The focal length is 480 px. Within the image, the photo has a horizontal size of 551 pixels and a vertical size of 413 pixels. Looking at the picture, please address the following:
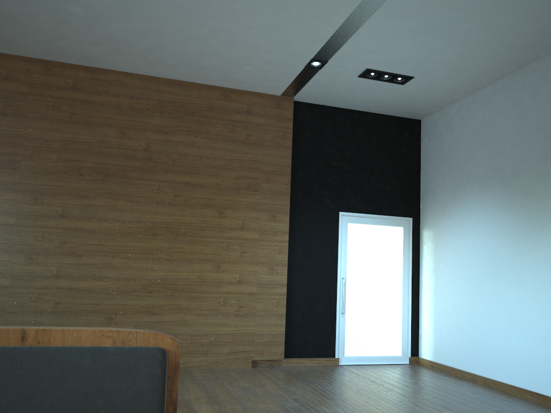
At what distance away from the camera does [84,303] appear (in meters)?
5.70

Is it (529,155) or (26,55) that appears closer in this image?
(529,155)

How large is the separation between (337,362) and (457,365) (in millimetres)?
1567

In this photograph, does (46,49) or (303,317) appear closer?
(46,49)

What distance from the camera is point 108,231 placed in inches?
230

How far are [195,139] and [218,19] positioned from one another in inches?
72.3

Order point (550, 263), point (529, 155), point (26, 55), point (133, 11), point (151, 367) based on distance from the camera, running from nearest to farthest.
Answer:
point (151, 367) → point (133, 11) → point (550, 263) → point (529, 155) → point (26, 55)

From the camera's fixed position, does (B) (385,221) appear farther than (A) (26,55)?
Yes

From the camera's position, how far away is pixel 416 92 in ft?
20.9

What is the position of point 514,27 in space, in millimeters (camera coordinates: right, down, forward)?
(2326, -1964, 4646)

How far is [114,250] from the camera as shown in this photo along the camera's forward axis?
5.85 meters

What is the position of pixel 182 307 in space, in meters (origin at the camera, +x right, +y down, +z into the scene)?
(-1.18, 1.00, 6.03)

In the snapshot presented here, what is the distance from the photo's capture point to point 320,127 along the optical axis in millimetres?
6909

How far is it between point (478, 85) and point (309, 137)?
230cm

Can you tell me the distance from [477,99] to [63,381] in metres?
6.57

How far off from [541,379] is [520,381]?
0.98 ft

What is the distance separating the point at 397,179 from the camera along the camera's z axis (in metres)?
7.20

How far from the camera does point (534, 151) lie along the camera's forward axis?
17.2 feet

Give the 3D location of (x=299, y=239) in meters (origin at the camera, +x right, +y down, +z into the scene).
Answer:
(0.33, 0.15, 6.67)

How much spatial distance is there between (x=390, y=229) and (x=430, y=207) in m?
0.66

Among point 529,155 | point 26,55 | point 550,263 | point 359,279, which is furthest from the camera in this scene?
point 359,279

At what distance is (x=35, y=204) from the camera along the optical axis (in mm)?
5631

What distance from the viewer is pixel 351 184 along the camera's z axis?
275 inches
